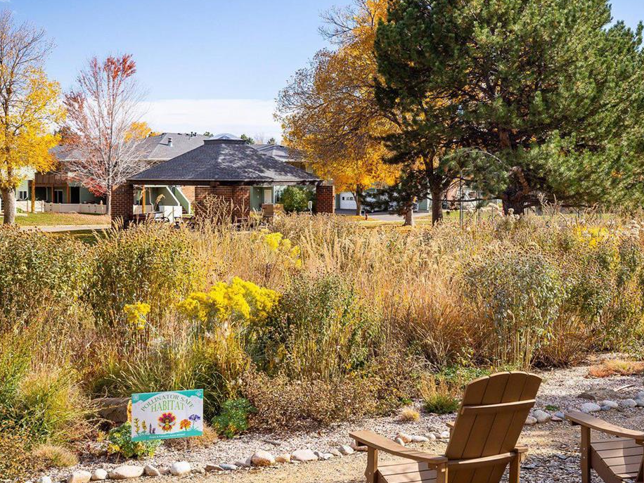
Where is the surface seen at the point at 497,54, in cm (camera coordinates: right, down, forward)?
(326, -348, 1411)

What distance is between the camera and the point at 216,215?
1032 centimetres

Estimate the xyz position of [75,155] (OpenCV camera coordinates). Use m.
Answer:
(-9.36, -3.31, 30.89)

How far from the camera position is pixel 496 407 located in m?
2.99

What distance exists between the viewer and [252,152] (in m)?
25.6

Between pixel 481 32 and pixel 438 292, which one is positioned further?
pixel 481 32

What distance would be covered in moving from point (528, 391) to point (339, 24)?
63.1 feet

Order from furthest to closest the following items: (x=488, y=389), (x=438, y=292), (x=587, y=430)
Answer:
(x=438, y=292), (x=587, y=430), (x=488, y=389)

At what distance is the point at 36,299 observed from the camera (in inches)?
234

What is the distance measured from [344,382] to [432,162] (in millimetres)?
12275

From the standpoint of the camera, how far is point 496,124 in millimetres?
14435

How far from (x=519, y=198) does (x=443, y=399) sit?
34.5 feet

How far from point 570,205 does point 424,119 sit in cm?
330

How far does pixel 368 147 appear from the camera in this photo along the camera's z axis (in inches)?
787

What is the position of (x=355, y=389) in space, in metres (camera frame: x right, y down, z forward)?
(0.24, 1.05, 5.46)

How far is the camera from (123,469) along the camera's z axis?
14.6 feet

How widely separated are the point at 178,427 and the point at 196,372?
2.90 ft

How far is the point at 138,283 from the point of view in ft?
21.8

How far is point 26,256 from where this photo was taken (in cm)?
601

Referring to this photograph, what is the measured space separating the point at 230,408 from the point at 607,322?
403 cm

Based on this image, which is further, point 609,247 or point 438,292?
point 609,247

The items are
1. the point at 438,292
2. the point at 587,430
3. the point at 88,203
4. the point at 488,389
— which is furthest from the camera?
the point at 88,203

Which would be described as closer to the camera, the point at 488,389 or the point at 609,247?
the point at 488,389
